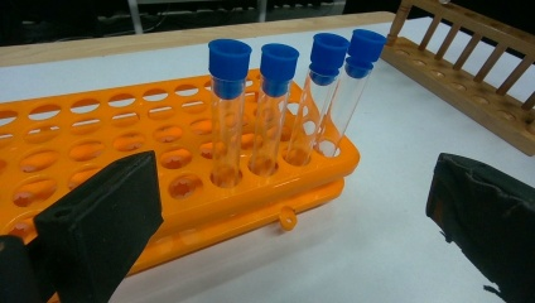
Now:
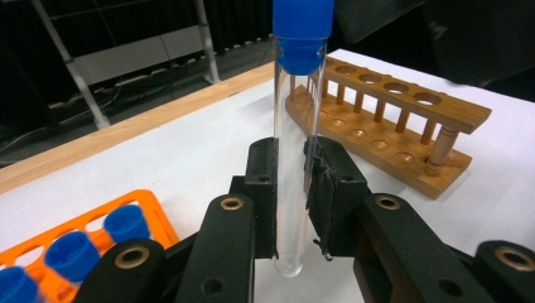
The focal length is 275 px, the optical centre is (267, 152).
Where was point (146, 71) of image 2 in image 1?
[193, 7]
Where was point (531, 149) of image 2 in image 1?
out of view
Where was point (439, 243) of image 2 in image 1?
on the gripper
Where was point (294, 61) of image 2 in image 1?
moved
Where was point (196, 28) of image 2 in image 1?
out of view
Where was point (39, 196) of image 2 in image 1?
[149, 64]
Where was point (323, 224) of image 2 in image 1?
on the gripper
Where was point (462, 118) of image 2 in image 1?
out of view
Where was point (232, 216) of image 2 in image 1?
on the gripper
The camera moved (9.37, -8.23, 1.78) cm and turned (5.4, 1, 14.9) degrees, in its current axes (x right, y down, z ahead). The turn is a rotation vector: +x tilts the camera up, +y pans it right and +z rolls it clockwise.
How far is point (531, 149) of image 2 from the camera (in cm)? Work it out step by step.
Match in image 1: out of view, so can't triangulate
Depth ~ 30.3 cm
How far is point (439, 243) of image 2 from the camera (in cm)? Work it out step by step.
Match in image 1: it moves with the camera, so can't triangulate
Depth ~ 5.6 cm
